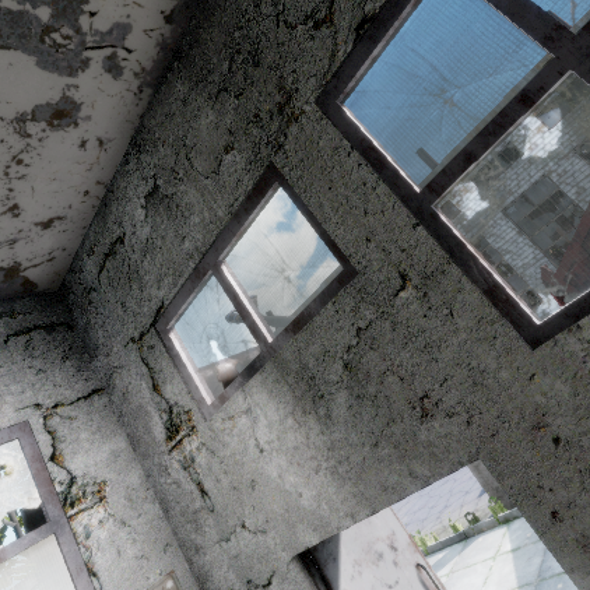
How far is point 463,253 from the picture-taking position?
10.2 feet

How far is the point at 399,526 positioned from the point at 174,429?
2.84m

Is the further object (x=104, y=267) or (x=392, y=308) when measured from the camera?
(x=104, y=267)

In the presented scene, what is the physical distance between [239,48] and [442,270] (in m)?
2.76

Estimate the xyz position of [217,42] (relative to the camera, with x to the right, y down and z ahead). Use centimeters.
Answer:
(-75, -246, 413)

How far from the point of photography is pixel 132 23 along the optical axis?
4.01 metres

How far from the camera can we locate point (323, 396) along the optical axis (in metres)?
4.07

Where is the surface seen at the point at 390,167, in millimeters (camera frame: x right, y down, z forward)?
(733, -987, 3331)

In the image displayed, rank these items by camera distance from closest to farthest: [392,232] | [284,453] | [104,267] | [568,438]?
[568,438] → [392,232] → [284,453] → [104,267]

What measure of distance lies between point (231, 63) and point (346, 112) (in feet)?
4.54

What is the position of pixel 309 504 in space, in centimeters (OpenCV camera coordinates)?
(14, 193, 439)

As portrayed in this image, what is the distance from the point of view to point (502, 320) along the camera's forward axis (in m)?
3.01

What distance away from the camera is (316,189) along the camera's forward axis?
3731mm

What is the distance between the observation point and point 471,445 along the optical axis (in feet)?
10.9

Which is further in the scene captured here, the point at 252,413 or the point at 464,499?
the point at 464,499

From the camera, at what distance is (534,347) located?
9.71 ft

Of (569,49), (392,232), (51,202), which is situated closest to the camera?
(569,49)

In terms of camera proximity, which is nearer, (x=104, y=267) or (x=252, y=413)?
(x=252, y=413)

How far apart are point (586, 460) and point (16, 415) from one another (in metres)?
5.93

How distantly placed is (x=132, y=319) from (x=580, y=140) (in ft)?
79.2

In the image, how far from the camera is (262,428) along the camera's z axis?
15.2ft

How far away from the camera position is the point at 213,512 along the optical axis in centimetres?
536

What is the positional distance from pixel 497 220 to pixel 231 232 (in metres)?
23.8
